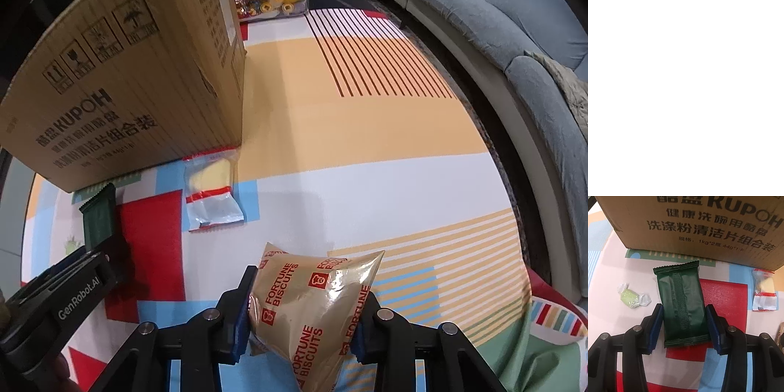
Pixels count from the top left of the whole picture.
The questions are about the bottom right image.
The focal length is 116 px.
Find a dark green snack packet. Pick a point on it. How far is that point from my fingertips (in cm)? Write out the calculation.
Where the fingertips would meet: pixel (684, 307), depth ≈ 13.1 cm
Dark green snack packet: pixel (681, 300), depth ≈ 11.8 cm
Forward = object depth - fingertip depth = 11.8 - 13.1 = -1.3 cm
Right of the fingertips ≈ -0.3 cm
Down from the fingertips ≈ -1.1 cm
Straight-line distance = √(forward² + right² + down²) = √((-1.3)² + (-0.3)² + (-1.1)²) = 1.7 cm
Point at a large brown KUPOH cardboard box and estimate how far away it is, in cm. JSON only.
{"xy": [704, 205], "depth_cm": 7.4}
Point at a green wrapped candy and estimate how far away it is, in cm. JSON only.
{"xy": [632, 298], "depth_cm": 13.2}
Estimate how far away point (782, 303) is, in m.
0.134
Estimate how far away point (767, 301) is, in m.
0.127
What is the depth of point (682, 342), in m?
0.104
